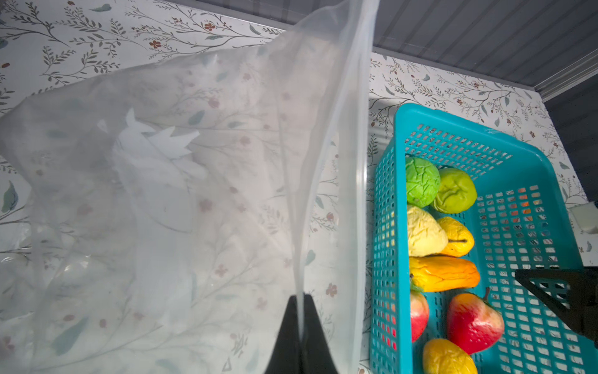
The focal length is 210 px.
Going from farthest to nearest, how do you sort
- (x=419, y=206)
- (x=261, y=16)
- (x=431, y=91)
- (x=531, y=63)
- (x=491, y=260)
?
1. (x=531, y=63)
2. (x=431, y=91)
3. (x=261, y=16)
4. (x=491, y=260)
5. (x=419, y=206)

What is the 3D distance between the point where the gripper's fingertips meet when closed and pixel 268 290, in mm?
186

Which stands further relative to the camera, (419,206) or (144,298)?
(419,206)

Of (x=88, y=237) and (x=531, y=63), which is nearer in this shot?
(x=88, y=237)

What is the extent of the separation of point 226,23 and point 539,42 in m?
0.697

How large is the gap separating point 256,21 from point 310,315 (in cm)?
46.9

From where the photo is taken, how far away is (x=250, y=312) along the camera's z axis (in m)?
0.250

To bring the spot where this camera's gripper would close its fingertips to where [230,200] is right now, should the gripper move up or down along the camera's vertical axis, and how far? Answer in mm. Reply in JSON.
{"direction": "up", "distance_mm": 34}

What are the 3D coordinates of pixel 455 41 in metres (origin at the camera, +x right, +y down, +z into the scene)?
(0.360, -0.314, 0.482)

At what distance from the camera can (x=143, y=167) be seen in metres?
0.268

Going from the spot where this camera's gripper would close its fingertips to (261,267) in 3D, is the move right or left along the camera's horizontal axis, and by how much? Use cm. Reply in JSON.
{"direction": "left", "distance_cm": 4.7}

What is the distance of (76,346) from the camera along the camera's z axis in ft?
0.670

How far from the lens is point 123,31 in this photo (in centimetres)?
31.8

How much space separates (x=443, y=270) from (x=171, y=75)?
0.469m

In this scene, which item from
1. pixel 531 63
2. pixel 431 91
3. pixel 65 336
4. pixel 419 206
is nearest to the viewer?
pixel 65 336

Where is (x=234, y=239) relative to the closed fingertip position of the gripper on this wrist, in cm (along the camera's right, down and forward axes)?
(-8.2, 1.2, 17.6)

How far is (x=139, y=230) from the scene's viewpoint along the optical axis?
24.7cm

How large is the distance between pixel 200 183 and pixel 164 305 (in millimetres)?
137

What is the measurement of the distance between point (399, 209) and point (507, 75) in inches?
25.33

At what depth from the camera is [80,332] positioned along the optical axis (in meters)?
0.208

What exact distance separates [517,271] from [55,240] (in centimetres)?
58.0

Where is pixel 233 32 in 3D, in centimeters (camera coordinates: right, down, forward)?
(-11.6, -25.5, 37.1)

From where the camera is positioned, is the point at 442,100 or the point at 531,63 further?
the point at 531,63

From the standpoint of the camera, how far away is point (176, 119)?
298mm

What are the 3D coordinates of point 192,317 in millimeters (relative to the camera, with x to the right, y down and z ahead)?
(-119, 136, 234)

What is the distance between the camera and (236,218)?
0.912ft

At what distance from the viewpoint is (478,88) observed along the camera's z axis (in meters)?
0.510
